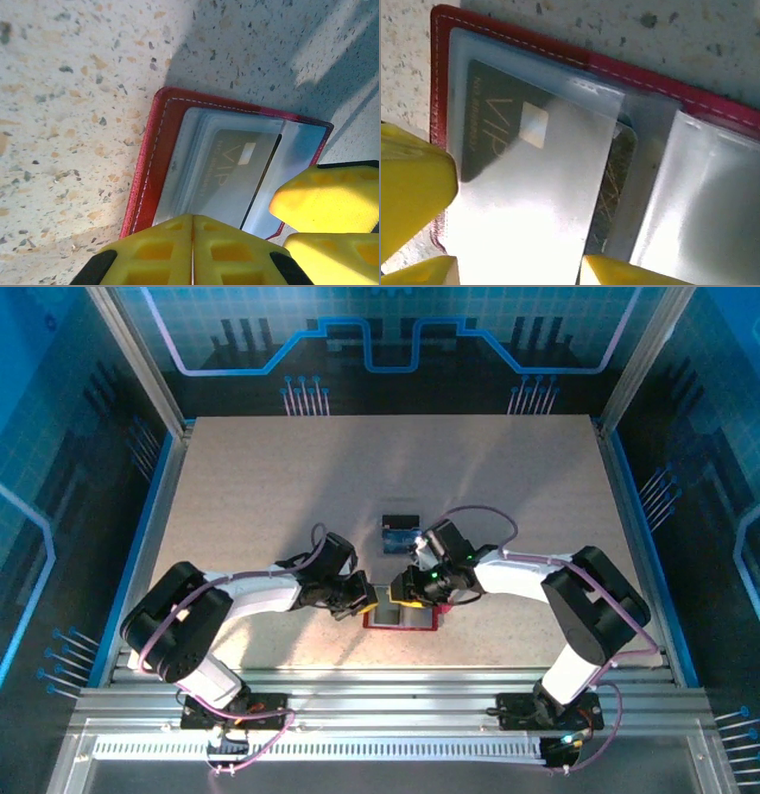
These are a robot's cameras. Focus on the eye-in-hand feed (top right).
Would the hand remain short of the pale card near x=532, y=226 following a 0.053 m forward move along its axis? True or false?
False

